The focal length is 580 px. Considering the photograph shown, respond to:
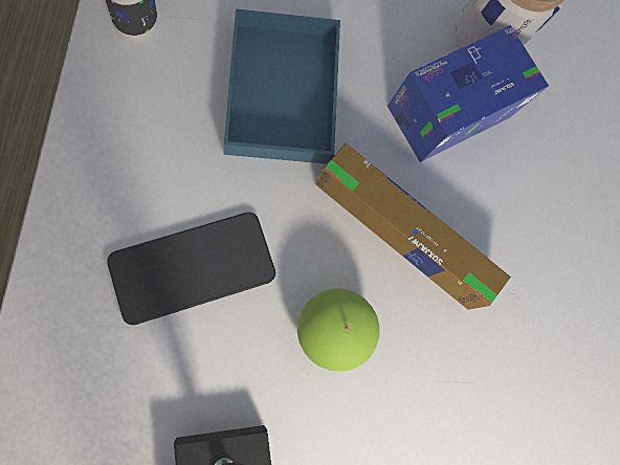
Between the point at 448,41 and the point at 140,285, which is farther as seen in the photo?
the point at 448,41

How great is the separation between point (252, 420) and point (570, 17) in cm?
56.1

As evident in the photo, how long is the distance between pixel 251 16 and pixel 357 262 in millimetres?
274

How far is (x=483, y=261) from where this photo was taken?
55.2 cm

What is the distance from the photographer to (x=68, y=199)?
1.815 ft

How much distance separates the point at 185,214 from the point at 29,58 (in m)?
0.666

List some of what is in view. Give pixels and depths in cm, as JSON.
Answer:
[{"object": "box", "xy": [412, 229], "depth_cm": 54.8}, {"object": "phone", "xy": [190, 268], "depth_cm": 55.0}, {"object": "tray", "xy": [283, 87], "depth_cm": 60.9}]

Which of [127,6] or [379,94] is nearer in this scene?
[127,6]

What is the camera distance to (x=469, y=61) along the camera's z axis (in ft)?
1.846

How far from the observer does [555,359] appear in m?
0.596

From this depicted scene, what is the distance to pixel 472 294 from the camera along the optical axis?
55.1cm

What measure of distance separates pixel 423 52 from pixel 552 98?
14.9 centimetres

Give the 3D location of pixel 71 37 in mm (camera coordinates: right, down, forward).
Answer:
(-246, -202, 587)

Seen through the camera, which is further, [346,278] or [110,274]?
[346,278]

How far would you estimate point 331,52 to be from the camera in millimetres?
624

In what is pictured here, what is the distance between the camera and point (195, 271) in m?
0.550

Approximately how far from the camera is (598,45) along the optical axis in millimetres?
680

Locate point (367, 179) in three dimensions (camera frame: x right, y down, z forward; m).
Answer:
(0.053, -0.049, 0.552)
